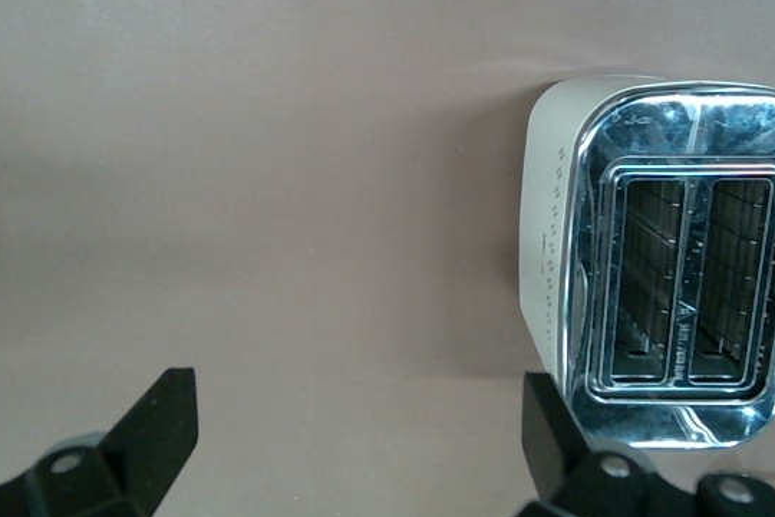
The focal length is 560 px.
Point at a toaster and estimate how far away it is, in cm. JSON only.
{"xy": [670, 193], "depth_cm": 35.2}
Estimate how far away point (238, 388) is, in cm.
57.6
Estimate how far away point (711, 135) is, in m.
0.328
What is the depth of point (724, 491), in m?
0.094
